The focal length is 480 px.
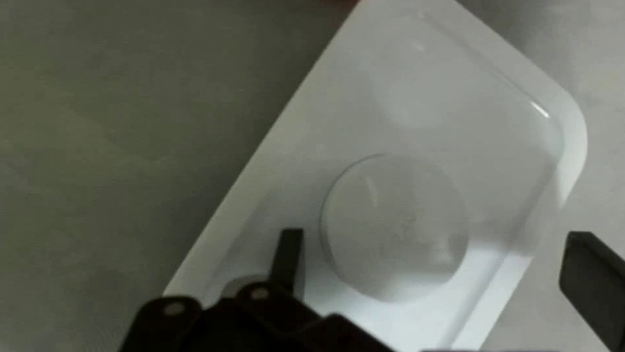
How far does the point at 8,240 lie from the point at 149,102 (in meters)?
0.068

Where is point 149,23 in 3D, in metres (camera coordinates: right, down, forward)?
(-0.060, -0.057, 0.187)

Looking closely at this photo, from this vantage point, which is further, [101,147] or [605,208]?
[605,208]

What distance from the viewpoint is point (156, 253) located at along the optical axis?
7.27 inches

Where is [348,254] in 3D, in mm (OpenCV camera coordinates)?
(13, 30, 178)

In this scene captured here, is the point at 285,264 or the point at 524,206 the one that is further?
the point at 524,206

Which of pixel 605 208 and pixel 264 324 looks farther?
pixel 605 208

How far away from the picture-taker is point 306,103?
6.92 inches

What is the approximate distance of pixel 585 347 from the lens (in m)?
0.219

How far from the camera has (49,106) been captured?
18.0cm

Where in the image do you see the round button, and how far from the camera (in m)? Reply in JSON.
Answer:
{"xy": [396, 226], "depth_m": 0.180}

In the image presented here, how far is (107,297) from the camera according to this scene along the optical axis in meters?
0.181

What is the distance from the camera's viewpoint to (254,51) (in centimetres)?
19.3

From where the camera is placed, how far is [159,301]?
0.358ft

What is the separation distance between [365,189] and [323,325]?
90 millimetres

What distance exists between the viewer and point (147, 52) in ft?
0.611

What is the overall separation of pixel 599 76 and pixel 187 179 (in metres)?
0.196

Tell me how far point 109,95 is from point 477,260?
0.156 m

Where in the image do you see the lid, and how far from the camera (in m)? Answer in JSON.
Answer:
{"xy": [453, 92], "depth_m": 0.184}
